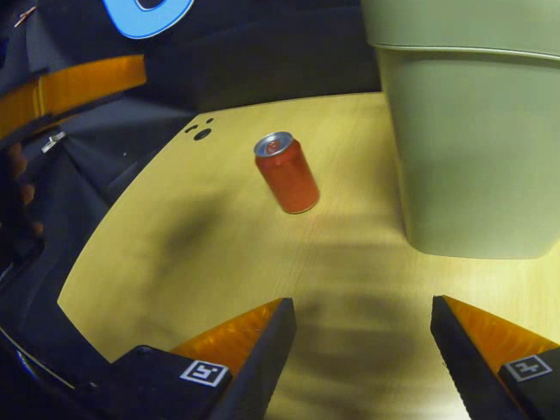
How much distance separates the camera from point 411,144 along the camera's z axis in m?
0.167

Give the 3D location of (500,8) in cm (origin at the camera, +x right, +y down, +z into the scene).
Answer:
(8.8, -10.2, 6.1)

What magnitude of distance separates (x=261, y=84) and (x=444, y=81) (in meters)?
0.609

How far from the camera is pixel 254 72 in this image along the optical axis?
1.950 ft

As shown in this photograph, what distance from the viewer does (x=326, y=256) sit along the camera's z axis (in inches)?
13.00

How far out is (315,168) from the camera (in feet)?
1.489

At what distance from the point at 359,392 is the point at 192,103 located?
88.2 centimetres

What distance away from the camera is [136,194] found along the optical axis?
665 millimetres

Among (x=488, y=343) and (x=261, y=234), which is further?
(x=261, y=234)

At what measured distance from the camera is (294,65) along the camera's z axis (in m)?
0.539

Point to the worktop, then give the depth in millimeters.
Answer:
(358,387), 209 millimeters

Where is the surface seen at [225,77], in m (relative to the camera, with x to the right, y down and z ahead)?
(-0.162, -0.375, 0.637)

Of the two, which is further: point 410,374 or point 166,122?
point 166,122

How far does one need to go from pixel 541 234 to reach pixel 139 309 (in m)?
0.548

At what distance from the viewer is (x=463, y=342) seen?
8.2 centimetres

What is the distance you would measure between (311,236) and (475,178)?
23.3 cm

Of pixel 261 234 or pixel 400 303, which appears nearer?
pixel 400 303

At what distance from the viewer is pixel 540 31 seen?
0.056 meters
